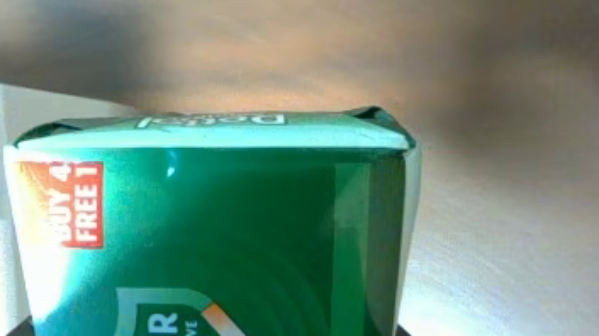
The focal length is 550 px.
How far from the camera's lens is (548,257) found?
20.7 centimetres

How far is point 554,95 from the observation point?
0.207 metres

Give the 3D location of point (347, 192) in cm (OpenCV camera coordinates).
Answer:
(0.5, 0.3, 7.0)

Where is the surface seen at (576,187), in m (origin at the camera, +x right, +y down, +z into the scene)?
(0.093, 0.006, 0.204)

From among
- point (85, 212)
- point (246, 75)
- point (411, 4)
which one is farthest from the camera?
point (246, 75)

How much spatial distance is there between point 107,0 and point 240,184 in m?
0.263

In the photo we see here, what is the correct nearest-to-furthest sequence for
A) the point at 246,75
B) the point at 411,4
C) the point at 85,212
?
the point at 85,212
the point at 411,4
the point at 246,75

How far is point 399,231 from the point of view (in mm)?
75

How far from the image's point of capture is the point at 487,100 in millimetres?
216

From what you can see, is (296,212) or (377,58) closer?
(296,212)

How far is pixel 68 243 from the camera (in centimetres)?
6.8

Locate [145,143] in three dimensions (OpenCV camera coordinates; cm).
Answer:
(-2.0, -0.3, 6.8)

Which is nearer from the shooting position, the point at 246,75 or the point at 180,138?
the point at 180,138

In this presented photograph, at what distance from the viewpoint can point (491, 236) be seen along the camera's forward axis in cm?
21.4

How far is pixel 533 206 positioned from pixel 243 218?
0.542ft

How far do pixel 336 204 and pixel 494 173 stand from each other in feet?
0.521

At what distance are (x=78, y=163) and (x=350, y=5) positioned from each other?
0.190 metres

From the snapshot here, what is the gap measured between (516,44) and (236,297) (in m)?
0.176

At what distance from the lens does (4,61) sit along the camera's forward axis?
0.327m

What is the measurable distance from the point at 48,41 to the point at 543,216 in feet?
0.894

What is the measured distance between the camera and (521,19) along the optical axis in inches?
8.34

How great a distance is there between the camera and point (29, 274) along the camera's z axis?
6.9 centimetres
